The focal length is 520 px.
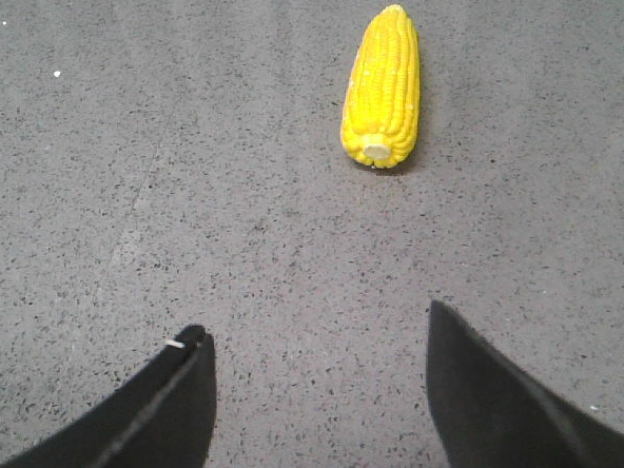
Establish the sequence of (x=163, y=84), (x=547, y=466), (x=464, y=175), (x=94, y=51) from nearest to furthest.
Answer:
(x=547, y=466), (x=464, y=175), (x=163, y=84), (x=94, y=51)

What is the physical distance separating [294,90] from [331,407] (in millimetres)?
253

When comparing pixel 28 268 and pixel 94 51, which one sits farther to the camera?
pixel 94 51

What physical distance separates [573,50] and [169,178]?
35.1cm

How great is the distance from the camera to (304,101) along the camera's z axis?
0.401m

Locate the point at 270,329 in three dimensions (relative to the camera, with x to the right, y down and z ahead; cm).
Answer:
(-2.2, 5.1, 28.0)

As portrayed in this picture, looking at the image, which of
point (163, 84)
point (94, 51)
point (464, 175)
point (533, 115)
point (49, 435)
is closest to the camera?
point (49, 435)

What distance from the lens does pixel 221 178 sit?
1.148 ft

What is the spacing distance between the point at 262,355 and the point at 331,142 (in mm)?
168

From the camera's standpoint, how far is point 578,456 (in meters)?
0.065

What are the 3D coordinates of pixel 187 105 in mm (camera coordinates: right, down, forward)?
(-96, -99, 398)

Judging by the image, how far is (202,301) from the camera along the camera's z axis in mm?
291

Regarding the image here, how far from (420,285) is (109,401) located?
23.2 centimetres

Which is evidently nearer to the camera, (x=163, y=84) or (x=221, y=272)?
(x=221, y=272)

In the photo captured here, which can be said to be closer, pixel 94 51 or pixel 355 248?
pixel 355 248

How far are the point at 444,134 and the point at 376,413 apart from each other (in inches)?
8.29

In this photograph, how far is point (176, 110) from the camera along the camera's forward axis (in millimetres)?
394

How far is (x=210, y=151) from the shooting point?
36.7 centimetres

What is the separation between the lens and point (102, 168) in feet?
1.169

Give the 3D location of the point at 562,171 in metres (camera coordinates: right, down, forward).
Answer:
(0.169, -0.042, 0.351)

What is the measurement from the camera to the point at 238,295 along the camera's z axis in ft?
0.962

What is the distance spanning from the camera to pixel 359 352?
0.890ft

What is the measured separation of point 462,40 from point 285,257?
274mm
